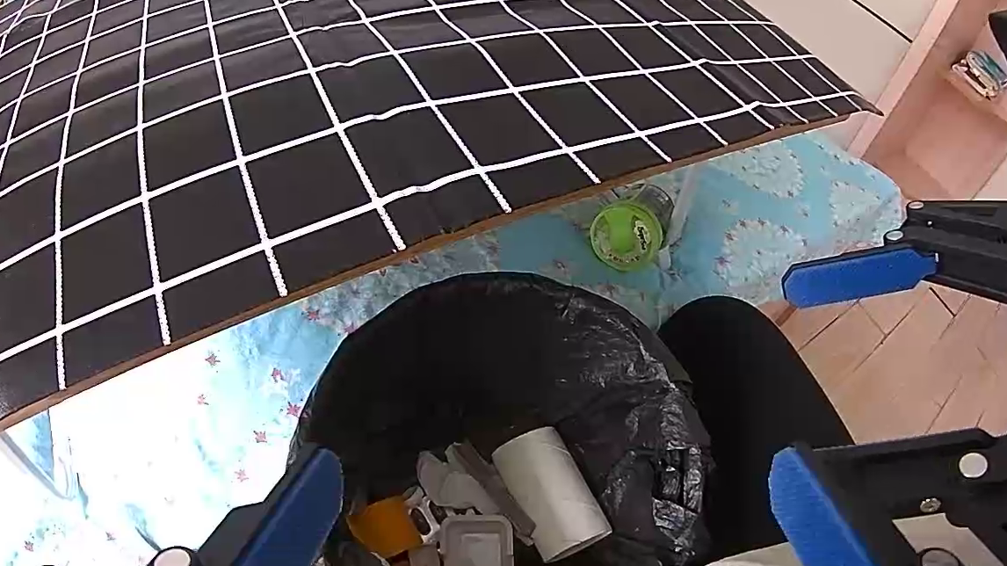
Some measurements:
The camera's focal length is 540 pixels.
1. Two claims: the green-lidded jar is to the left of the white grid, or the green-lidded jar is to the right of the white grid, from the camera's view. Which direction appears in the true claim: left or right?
Right
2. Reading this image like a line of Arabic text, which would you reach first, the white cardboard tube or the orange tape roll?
The white cardboard tube
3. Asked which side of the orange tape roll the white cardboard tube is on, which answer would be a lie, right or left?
Left
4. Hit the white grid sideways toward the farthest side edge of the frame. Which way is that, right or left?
Right
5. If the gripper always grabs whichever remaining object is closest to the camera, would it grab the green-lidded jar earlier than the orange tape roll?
No
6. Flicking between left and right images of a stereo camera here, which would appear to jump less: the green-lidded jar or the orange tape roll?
The green-lidded jar
